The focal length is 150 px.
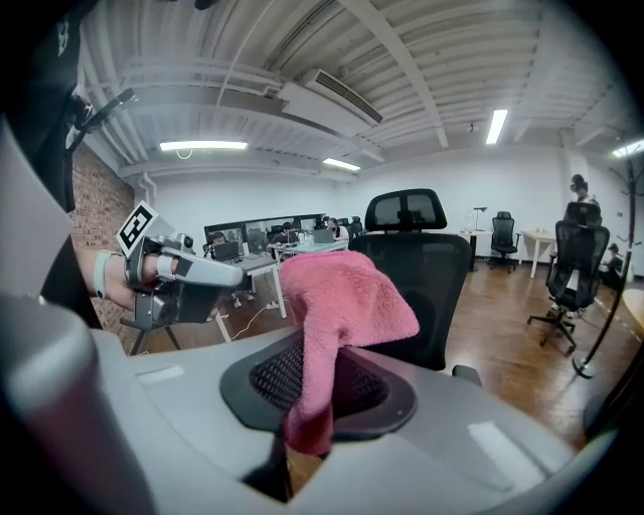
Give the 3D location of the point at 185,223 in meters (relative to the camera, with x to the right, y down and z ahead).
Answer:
(-2.792, -0.610, 2.442)

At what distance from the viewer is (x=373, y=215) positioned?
0.64 meters

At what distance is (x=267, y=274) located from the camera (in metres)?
3.49

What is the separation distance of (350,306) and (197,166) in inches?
131.46

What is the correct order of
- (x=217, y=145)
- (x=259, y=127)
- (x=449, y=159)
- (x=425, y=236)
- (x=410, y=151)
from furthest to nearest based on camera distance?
1. (x=410, y=151)
2. (x=449, y=159)
3. (x=259, y=127)
4. (x=217, y=145)
5. (x=425, y=236)

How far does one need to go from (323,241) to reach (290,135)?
232.1 cm

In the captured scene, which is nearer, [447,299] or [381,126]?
[447,299]

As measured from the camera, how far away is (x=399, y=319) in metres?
0.09

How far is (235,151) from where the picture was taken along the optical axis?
2478mm

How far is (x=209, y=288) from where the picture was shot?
5.30 inches

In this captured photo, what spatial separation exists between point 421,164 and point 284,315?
4.33m

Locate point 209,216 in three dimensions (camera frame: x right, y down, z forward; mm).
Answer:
(-2414, -792, 2765)

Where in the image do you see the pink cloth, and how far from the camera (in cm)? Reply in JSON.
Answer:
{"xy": [336, 301], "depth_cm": 9.0}

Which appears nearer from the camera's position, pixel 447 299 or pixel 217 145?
pixel 447 299

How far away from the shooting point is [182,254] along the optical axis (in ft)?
0.40

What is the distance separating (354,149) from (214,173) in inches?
123.22

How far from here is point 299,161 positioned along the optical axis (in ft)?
11.39

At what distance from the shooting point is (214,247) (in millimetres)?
1808
